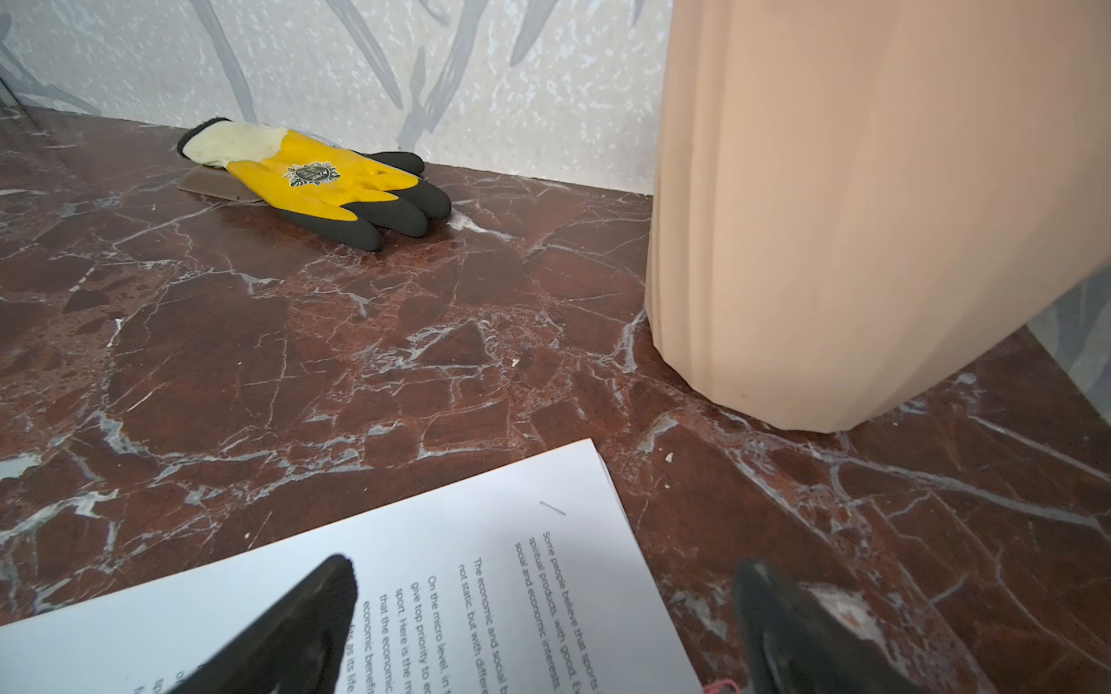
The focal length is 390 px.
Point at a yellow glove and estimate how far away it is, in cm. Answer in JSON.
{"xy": [341, 191], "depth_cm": 33.7}
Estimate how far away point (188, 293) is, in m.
0.279
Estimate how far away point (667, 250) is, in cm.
19.8
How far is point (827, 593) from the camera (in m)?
0.163
